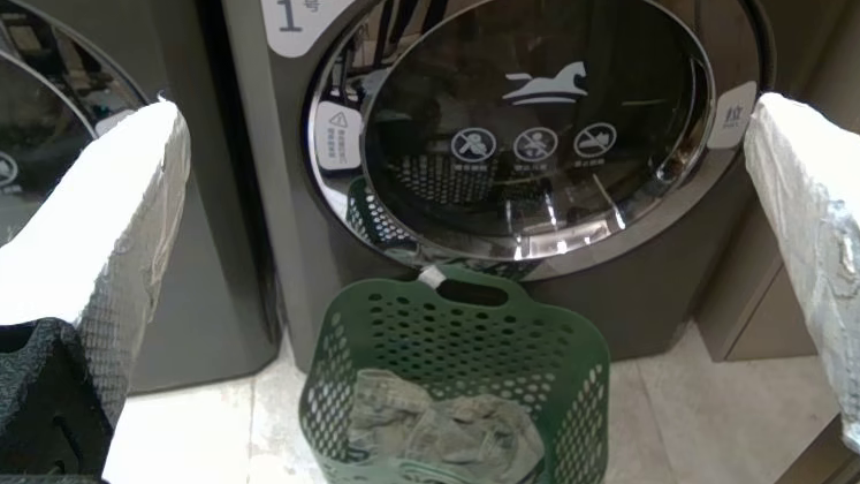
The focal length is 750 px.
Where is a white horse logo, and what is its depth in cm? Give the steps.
Position in the image: (550, 89)
Edge pixels: (503, 95), (574, 81)
Size in the image = sqrt((574 - 503)^2 + (95 - 81)^2) = 72 px
Physical size ≈ 8.3 cm
Distance from the camera = focal length * physical size / size in the image = 750 * 8.3 / 72 = 86.5 cm
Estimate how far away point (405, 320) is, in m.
1.112
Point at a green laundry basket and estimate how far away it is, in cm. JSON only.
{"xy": [520, 350], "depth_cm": 111.9}
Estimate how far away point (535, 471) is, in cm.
110.0
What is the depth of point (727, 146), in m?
0.932
